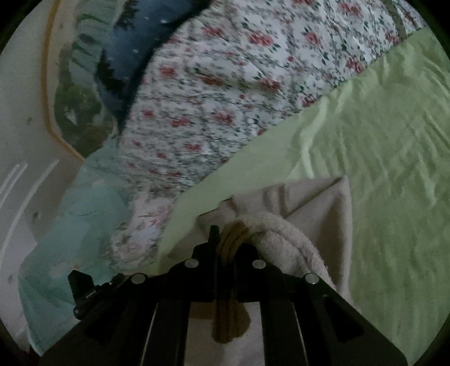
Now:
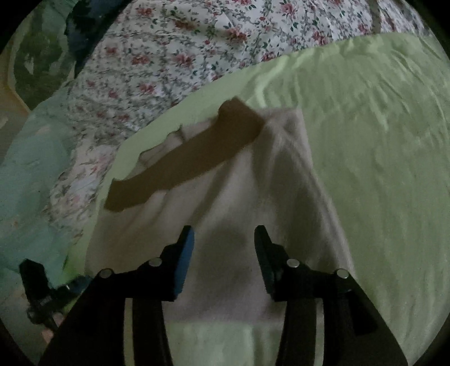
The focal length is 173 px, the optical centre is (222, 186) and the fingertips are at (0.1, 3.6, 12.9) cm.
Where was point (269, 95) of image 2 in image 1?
[315, 159]
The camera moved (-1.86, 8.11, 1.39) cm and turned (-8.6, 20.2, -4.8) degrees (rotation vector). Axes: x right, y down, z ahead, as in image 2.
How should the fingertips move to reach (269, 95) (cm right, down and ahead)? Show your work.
In image 1: (315, 159)
Lens distortion: too large to triangulate
Depth by eye: about 25.8 cm
Right of the camera: about 7.9 cm
Down from the camera: about -15.4 cm
From the fingertips = (right, down, depth) - fingertips = (7.9, -15.4, 25.8) - (0.1, 3.6, 12.9) = (7.8, -19.0, 12.9) cm
Between the fingers? no
